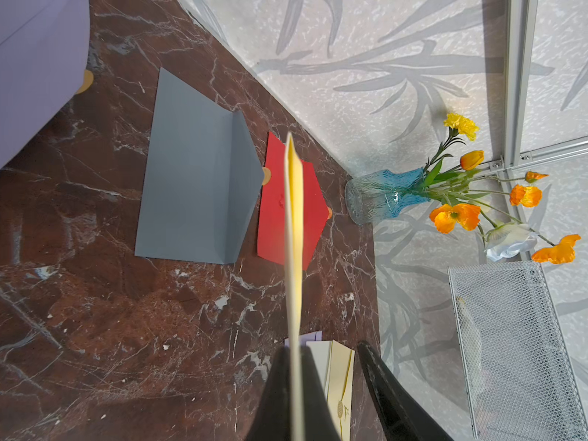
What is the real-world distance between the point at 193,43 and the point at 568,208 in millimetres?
899

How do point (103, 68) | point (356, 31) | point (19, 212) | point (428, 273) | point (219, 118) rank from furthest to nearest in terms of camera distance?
point (428, 273)
point (356, 31)
point (219, 118)
point (103, 68)
point (19, 212)

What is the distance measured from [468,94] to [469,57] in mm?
96

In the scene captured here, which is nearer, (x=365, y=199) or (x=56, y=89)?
(x=56, y=89)

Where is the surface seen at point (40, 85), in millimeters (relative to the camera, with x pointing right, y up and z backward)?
(-206, 103, -200)

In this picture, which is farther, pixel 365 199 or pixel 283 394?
pixel 365 199

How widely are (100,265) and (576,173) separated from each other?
0.99 m

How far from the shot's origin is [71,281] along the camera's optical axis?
209 millimetres

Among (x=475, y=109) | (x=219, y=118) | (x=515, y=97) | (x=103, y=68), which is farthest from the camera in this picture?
(x=475, y=109)

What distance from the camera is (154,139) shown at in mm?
286

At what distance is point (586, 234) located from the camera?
58.8cm

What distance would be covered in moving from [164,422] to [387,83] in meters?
0.62

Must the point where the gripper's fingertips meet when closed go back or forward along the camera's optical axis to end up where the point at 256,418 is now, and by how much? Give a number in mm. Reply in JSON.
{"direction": "back", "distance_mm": 33}

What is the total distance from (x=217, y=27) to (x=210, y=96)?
0.460 feet

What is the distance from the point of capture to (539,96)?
524 millimetres

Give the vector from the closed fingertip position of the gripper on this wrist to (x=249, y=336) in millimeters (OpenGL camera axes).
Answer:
(-63, -102, -252)

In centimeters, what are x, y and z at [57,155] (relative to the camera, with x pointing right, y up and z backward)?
(-20.7, 5.4, -21.6)

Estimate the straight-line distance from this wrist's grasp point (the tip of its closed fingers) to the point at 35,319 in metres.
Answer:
0.22

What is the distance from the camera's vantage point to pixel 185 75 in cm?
33.6

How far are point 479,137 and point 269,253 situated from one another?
62.9 cm

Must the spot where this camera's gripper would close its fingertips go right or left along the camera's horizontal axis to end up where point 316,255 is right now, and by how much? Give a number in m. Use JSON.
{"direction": "right", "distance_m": 0.047}

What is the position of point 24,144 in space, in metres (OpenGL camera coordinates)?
(-0.199, 0.053, -0.182)

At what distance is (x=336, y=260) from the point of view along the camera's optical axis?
588mm

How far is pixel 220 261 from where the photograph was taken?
330 mm

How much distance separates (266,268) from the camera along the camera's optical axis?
39.7 centimetres

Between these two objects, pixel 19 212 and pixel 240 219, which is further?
pixel 240 219

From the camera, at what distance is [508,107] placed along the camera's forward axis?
508mm
